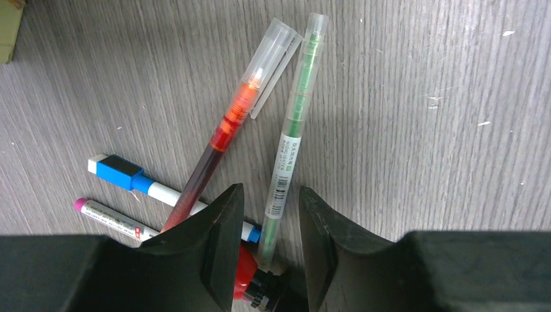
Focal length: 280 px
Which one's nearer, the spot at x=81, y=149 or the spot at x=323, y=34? That would be the spot at x=323, y=34.
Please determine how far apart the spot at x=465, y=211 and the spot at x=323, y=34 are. Estimated: 10.6 cm.
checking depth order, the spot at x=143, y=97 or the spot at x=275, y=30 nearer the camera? The spot at x=275, y=30.
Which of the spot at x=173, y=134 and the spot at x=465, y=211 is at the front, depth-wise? The spot at x=465, y=211 is the nearer one.
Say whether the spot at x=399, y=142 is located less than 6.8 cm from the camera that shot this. No
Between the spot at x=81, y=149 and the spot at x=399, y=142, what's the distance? ~19.5 cm
